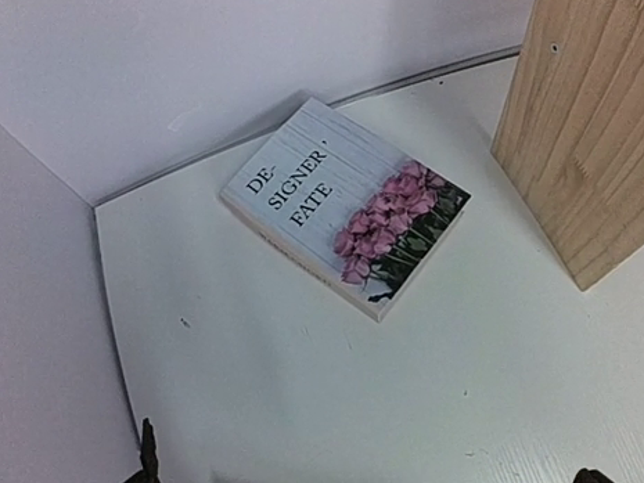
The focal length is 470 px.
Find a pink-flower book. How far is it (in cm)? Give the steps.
Location: (349, 206)
Edge pixels: (297, 263), (385, 141)
Apparent size = sqrt((385 - 297)**2 + (263 - 141)**2) = 150 px
Real size ~ 16.2 cm
Depth = focal length * real size / apparent size = 470 * 16.2 / 150 = 50.8 cm
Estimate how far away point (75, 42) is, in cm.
34.9
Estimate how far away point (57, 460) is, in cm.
30.5
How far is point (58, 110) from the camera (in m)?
0.40
